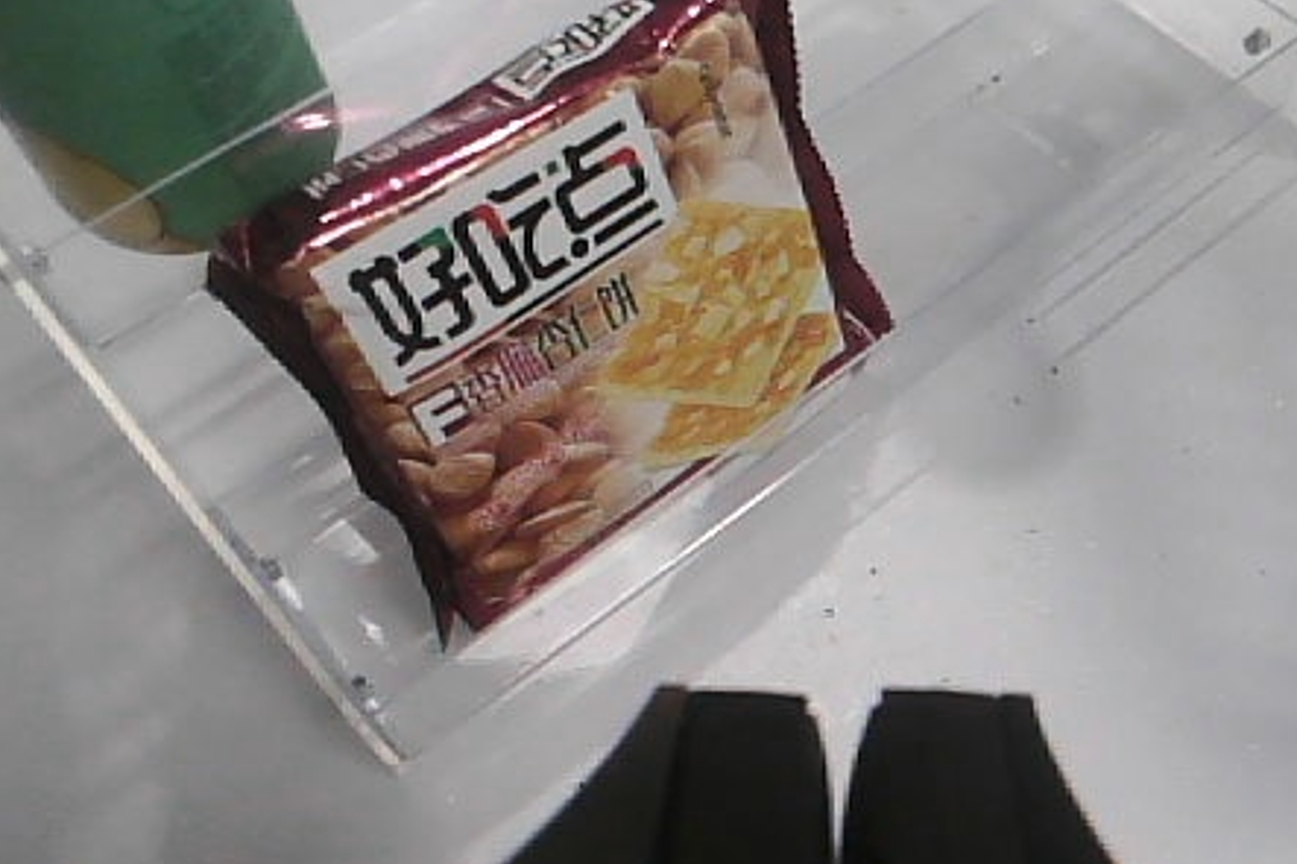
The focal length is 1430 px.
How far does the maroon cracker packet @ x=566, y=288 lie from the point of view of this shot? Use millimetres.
Around 327 mm.
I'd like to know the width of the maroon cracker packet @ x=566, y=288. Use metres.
Best guess: 0.133 m.
